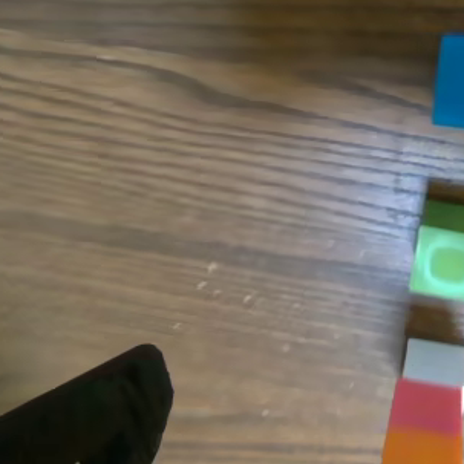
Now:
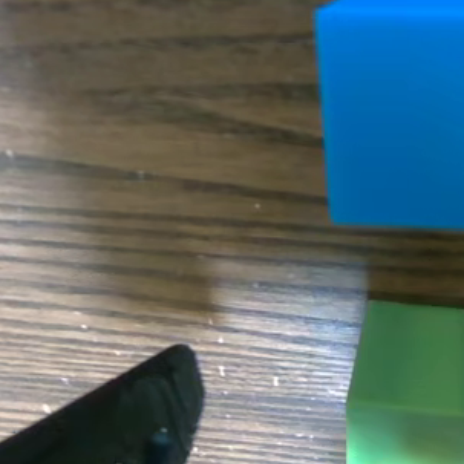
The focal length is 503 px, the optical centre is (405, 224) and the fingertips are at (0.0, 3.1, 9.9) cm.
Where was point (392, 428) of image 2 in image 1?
[441, 239]
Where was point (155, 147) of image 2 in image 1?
[332, 101]
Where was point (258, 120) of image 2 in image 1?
[386, 91]
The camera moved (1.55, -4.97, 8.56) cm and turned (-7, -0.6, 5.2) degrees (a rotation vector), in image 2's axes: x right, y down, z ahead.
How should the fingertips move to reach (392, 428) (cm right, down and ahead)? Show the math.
Match in image 1: (441, 239)
Lens distortion: small
Without the rotation = (441, 239) rotated by (7, 0.6, -5.2) degrees = (445, 174)
Parallax in y = 174 - 428 = -254 px
Pixels from centre = 174 - 224 = -50 px
Depth = (focal length * move down - pixels from centre * move ahead) / parallax = (503 * (-4.97) - (-50) * 8.56) / (-254) = (-2499.91 - (-428)) / (-254) = -2071.91 / (-254) = 8.2 cm
Right of the camera = (x - centre x) * depth / focal length = (392 - 405) * 8.2 / 503 = -0.2 cm
Down from the camera = (y - centre y) * depth / focal length = (428 - 224) * 8.2 / 503 = 3.3 cm
Offset = (right, down, depth) - fingertips = (-0.2, 3.3, 8.2) - (0.0, 3.1, 9.9) = (-0.2, 0.2, -1.7) cm
Between the fingers? yes
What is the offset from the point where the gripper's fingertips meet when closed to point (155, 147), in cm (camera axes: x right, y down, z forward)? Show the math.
Match in image 1: (332, 101)
Lens distortion: small
Without the rotation = (332, 101) rotated by (7, 0.6, -5.2) degrees = (321, 41)
Parallax in x = 321 - 155 = 166 px
Pixels from centre = 321 - 405 = -84 px
Depth = (focal length * move right - pixels from centre * move ahead) / parallax = (503 * 1.55 - (-84) * 8.56) / 166 = (779.65 - (-719.04)) / 166 = 1498.69 / 166 = 9.0 cm
Right of the camera = (x - centre x) * depth / focal length = (155 - 405) * 9.0 / 503 = -4.5 cm
Down from the camera = (y - centre y) * depth / focal length = (147 - 224) * 9.0 / 503 = -1.4 cm
Offset = (right, down, depth) - fingertips = (-4.5, -1.4, 9.0) - (0.0, 3.1, 9.9) = (-4.5, -4.5, -0.9) cm
Between the fingers? no
